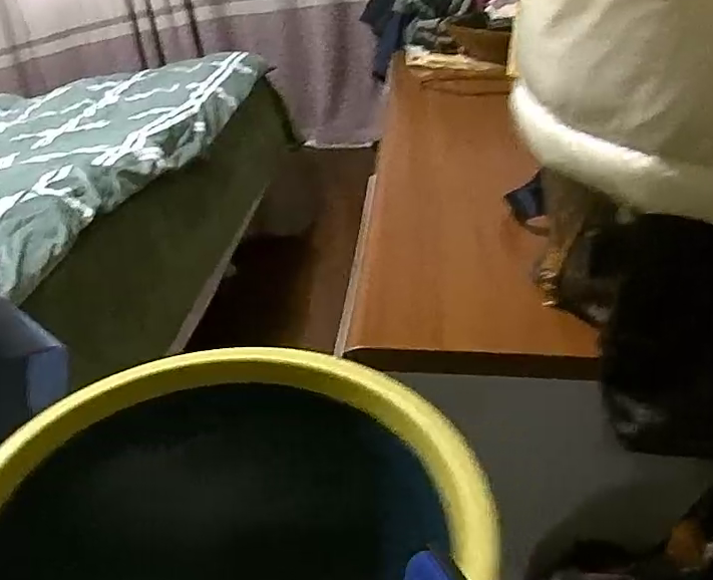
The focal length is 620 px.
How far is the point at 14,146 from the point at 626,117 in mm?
1538

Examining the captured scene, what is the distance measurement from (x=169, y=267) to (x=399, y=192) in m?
0.570

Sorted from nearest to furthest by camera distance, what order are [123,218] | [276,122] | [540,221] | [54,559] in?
[54,559] < [540,221] < [123,218] < [276,122]

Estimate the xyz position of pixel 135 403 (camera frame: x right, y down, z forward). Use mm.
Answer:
(-116, 60, 307)

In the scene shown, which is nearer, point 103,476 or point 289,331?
point 103,476

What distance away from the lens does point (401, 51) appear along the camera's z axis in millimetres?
1924

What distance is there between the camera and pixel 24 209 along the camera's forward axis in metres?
0.860

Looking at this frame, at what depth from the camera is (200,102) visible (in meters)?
1.483

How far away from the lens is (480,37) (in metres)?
1.575

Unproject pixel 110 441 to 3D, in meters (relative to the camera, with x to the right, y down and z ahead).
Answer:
(-0.129, 0.079, 0.300)

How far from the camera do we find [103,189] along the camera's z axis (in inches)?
39.06

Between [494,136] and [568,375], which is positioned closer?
[568,375]

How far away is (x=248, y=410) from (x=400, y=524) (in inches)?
4.01

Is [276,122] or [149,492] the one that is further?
[276,122]

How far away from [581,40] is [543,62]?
0.040 meters

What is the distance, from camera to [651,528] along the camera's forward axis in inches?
21.81

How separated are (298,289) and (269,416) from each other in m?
1.568

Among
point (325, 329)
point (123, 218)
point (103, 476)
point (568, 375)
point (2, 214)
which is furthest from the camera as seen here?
point (325, 329)

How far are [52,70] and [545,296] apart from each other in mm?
2984

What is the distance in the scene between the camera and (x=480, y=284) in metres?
0.626

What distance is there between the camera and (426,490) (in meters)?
0.265

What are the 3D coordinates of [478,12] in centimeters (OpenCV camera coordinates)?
(39.9, -80.0, 165.2)

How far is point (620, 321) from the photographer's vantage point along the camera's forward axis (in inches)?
12.04
